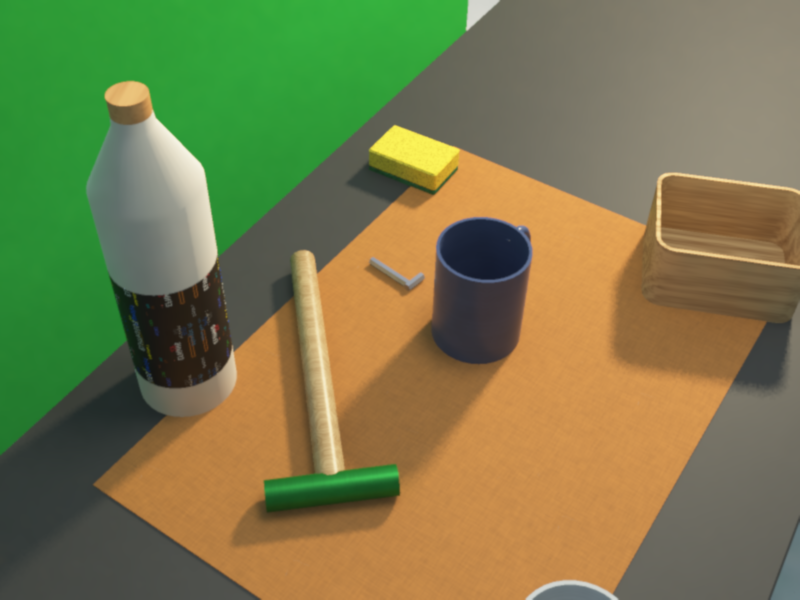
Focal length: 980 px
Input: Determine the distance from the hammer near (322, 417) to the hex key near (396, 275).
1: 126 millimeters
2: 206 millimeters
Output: 2
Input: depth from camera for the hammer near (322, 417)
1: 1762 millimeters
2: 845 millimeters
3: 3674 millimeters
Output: 2
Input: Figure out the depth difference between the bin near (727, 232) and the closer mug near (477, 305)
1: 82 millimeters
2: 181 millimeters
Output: 2
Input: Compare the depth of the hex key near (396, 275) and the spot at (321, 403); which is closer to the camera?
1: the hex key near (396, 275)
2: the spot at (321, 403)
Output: 2
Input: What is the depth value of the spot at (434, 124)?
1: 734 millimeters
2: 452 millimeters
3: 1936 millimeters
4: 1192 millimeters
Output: 4
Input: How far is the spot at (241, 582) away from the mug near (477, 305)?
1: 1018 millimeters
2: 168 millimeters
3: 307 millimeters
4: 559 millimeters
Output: 3
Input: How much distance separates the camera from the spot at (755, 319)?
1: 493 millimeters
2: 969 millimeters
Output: 2
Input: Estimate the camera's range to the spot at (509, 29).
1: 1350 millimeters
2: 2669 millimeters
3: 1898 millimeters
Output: 1
